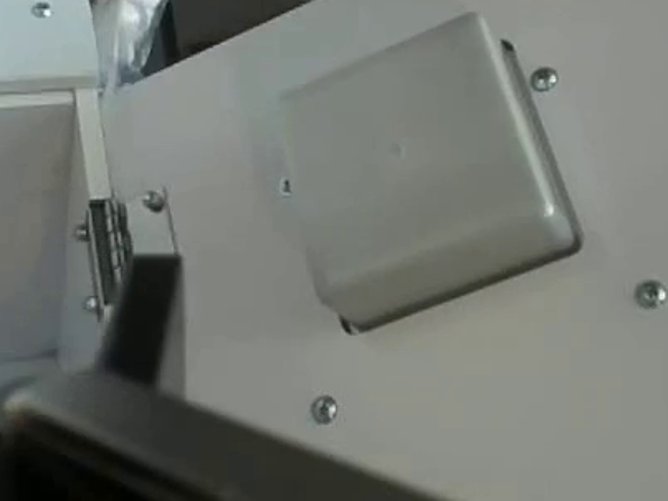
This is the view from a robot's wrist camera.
<question>What's the length of the vector from the spot at 435,331 to the spot at 605,95?
(A) 10 centimetres
(B) 16 centimetres</question>
<answer>A</answer>
<question>distance camera the spot at 601,245
(A) 27 centimetres
(B) 39 centimetres
(C) 19 centimetres
(D) 57 centimetres</question>
<answer>B</answer>
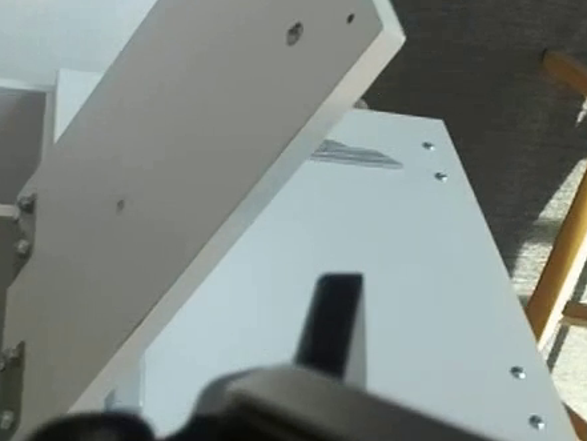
<question>What's the length of the vector from the spot at 234,272 to the spot at 541,84?
(A) 70 centimetres
(B) 226 centimetres
(C) 409 centimetres
(D) 126 centimetres</question>
<answer>D</answer>
<question>distance camera the spot at 541,84
(A) 165 centimetres
(B) 113 centimetres</question>
<answer>A</answer>
